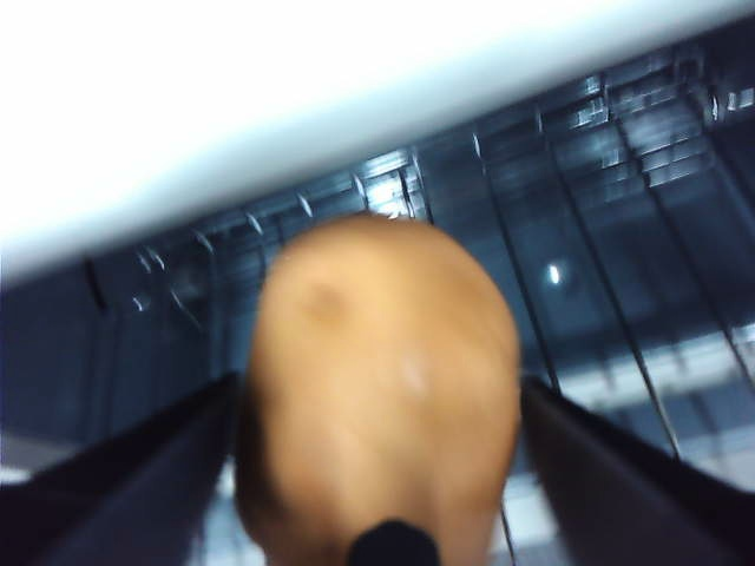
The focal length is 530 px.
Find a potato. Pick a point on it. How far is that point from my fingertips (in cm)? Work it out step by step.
Where the fingertips would meet: pixel (386, 383), depth ≈ 13.4 cm
Potato: pixel (383, 395), depth ≈ 9.3 cm
Ahead = object depth - fingertip depth = 9.3 - 13.4 = -4.1 cm
Right of the fingertips ≈ 0.0 cm
Down from the fingertips ≈ -0.6 cm
Straight-line distance = sqrt(ahead^2 + right^2 + down^2) = sqrt((-4.1)^2 + 0.0^2 + (-0.6)^2) = 4.1 cm
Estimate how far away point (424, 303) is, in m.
0.10
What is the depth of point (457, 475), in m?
0.09
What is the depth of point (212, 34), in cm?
11.3
